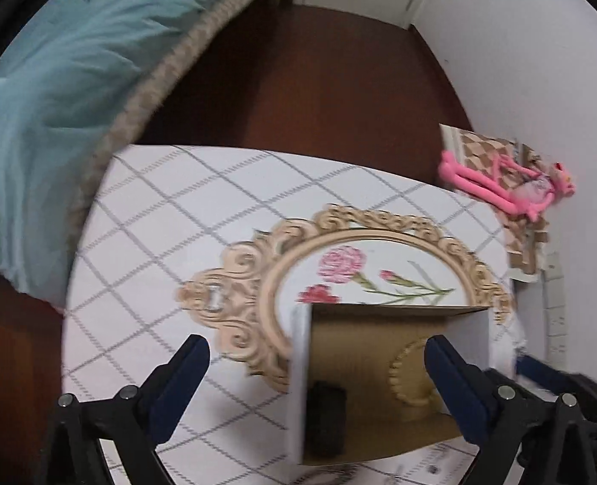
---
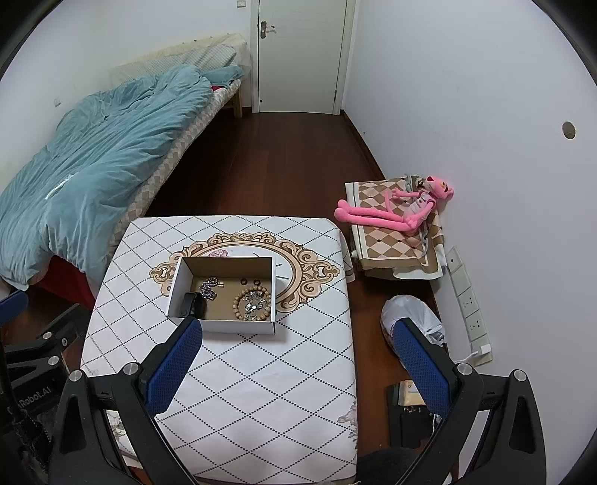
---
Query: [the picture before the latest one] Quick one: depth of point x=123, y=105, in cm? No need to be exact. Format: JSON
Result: {"value_cm": 29}
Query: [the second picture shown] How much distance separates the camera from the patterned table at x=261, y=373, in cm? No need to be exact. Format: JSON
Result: {"value_cm": 35}
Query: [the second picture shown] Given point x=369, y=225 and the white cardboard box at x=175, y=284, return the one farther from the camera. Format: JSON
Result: {"value": "point x=369, y=225"}
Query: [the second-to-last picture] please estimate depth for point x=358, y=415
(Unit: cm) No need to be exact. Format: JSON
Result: {"value_cm": 21}
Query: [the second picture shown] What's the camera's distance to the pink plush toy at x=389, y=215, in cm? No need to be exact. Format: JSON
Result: {"value_cm": 88}
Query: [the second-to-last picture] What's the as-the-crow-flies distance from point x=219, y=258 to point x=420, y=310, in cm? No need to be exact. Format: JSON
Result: {"value_cm": 19}
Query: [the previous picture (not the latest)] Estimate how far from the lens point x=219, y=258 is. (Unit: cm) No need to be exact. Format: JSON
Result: {"value_cm": 25}
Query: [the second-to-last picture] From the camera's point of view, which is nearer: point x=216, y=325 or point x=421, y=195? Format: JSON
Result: {"value": "point x=216, y=325"}
